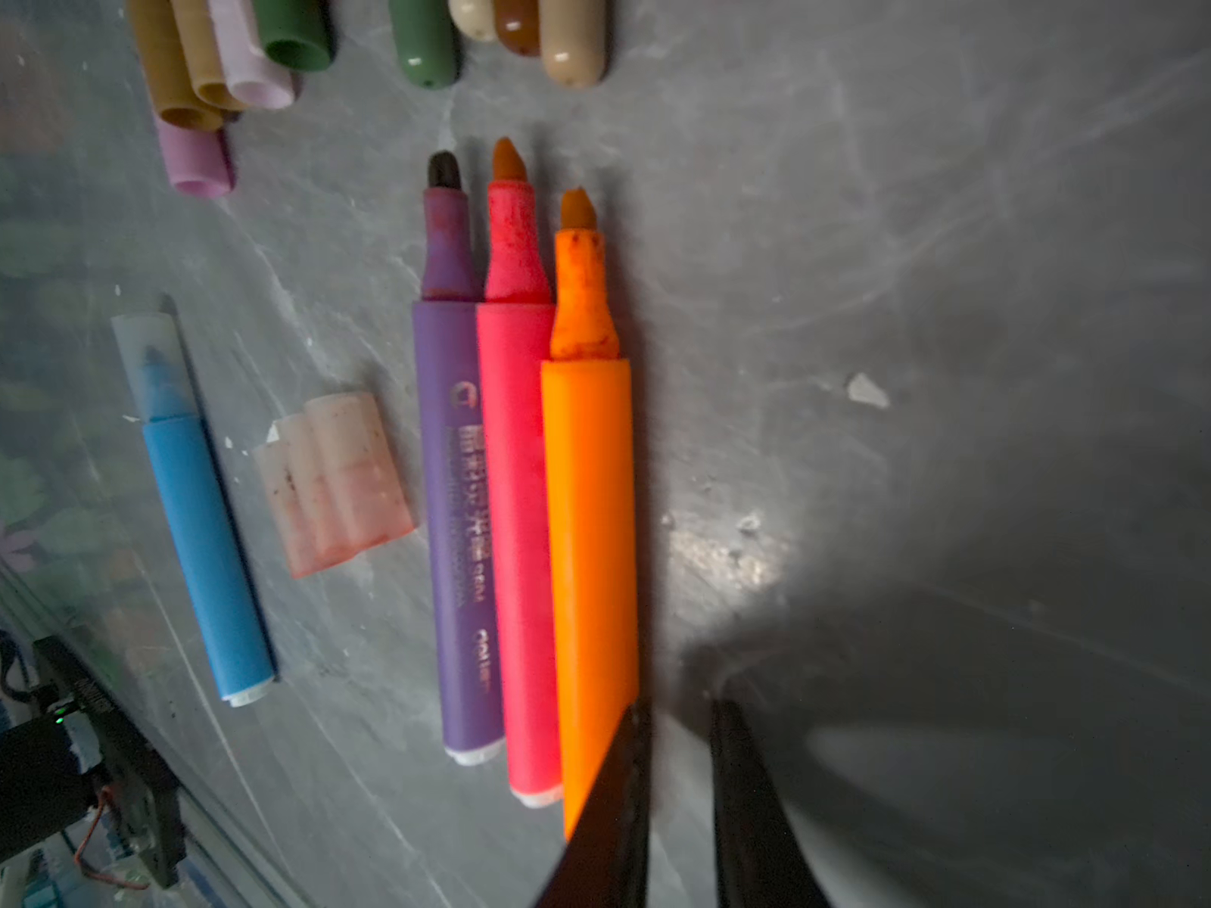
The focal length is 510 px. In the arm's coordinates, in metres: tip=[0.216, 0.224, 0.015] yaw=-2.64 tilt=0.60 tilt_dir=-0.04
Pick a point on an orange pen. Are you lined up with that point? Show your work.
Orange pen: pixel (589, 509)
Where the gripper would land if lowered vertically: (688, 705)
Error right in the image: about -0.011 m
Error up in the image: about 0.039 m
Image right, in the arm's axes = (cos(yaw), sin(yaw)) = (cos(-2.64), sin(-2.64)) = (-0.877, -0.481)
Image up, in the arm's axes = (-sin(yaw), cos(yaw)) = (0.481, -0.877)
Move = error right * image right + error up * image up = -0.011 * (-0.877, -0.481) + 0.039 * (0.481, -0.877) = (0.028, -0.029) m
Goal = tip + move = (0.216, 0.224) + (0.028, -0.029) = (0.244, 0.195) m
Length of the move = sqrt(0.028^2 + (-0.029)^2) = 0.040 m
Lined up (within 0.02 m)? 0.040 >= 0.02, so no
